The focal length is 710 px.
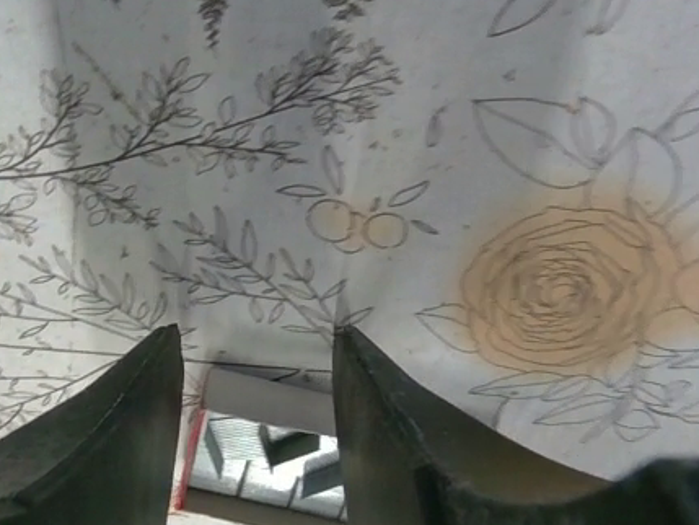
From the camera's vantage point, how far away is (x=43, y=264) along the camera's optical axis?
14.3 cm

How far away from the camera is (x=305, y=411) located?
0.523 ft

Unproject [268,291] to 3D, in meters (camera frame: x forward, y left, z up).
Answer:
(0.146, 0.017, -0.006)

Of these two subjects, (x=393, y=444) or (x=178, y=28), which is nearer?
(x=393, y=444)

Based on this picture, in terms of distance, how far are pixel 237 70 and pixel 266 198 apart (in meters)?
0.025

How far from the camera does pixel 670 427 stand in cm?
16.6

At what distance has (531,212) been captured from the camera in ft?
0.444

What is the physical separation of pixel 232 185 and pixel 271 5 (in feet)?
0.112

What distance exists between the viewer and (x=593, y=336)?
15.1 cm

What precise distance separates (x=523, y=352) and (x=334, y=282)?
4.3 cm

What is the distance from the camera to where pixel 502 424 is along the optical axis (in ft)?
0.544

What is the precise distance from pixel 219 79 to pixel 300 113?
0.051ft

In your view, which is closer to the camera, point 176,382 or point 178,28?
point 178,28

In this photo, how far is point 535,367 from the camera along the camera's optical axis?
0.514 ft

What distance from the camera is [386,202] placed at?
0.134 metres

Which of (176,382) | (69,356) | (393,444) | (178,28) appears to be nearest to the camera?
(393,444)

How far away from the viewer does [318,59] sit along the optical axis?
0.119m

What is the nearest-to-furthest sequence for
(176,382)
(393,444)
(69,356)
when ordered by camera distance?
(393,444)
(176,382)
(69,356)

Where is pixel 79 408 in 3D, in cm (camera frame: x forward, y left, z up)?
(9.4, 3.8, -2.0)

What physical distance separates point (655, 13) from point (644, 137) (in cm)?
2.1

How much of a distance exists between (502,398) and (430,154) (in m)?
0.062

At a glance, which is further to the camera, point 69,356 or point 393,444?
point 69,356

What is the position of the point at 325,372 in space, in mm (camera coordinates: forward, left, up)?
(158, 6, -24)
